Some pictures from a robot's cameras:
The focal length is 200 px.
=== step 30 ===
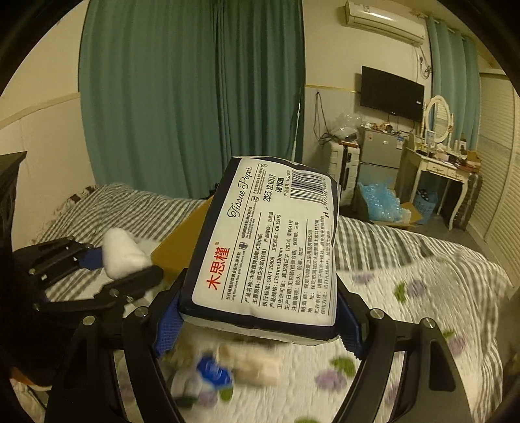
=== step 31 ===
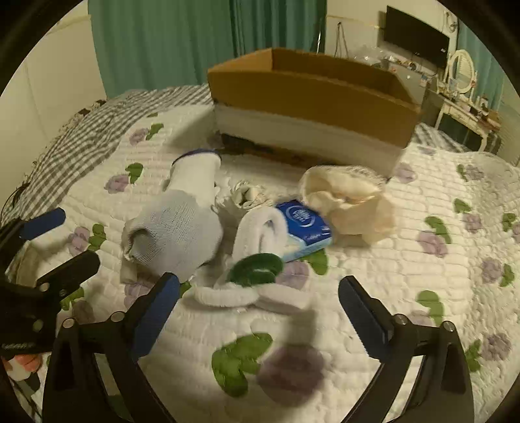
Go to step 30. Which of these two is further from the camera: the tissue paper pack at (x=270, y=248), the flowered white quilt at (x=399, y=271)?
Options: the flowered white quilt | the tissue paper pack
the flowered white quilt
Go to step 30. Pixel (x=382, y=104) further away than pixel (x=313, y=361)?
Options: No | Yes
Yes
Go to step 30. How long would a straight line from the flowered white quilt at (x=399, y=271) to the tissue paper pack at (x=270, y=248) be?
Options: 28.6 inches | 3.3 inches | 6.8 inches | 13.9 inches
13.9 inches
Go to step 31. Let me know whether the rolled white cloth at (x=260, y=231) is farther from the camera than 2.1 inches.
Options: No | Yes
Yes
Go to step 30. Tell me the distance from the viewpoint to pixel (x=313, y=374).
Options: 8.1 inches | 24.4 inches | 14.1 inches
8.1 inches
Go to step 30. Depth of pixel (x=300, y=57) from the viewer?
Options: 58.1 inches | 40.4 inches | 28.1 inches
58.1 inches
